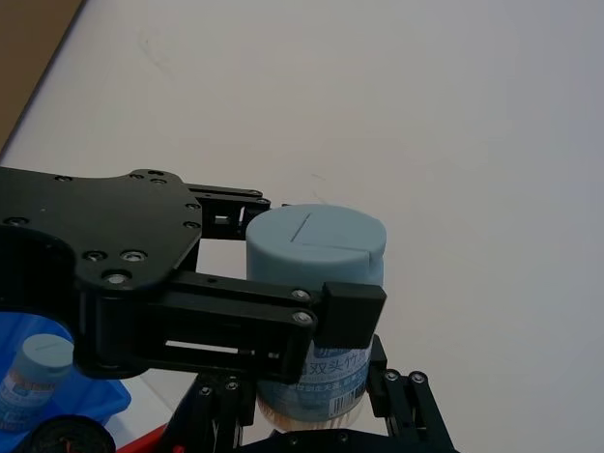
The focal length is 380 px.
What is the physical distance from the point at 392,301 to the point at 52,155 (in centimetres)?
62.4

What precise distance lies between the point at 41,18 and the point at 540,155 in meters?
0.798

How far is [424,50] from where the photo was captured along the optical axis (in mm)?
450

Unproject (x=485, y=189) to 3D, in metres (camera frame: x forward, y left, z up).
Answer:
(0.413, -0.200, 0.040)

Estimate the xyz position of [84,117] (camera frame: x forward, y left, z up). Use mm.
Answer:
(647, 373, 188)

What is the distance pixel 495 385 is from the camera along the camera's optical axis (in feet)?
1.276

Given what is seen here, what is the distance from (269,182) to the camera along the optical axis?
50.7 centimetres

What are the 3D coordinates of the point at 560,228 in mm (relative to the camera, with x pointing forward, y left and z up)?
(385, -263, -2)

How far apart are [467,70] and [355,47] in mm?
140

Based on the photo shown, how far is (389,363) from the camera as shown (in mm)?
427

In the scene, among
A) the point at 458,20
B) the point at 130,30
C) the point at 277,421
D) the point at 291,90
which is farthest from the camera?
the point at 130,30

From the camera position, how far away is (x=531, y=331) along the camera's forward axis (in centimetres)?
38.4

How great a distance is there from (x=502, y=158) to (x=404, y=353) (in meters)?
0.238

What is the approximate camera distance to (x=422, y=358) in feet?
1.365

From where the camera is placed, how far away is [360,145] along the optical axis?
46.9 centimetres

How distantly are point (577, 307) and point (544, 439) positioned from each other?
0.134m

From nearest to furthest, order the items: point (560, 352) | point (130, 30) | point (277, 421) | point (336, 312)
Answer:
1. point (336, 312)
2. point (277, 421)
3. point (560, 352)
4. point (130, 30)

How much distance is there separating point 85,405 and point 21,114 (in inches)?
23.13

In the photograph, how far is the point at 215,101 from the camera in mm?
552

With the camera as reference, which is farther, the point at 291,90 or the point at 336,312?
the point at 291,90

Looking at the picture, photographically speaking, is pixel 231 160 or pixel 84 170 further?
pixel 84 170

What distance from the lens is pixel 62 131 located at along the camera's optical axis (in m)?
0.662

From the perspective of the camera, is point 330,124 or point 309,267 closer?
point 309,267
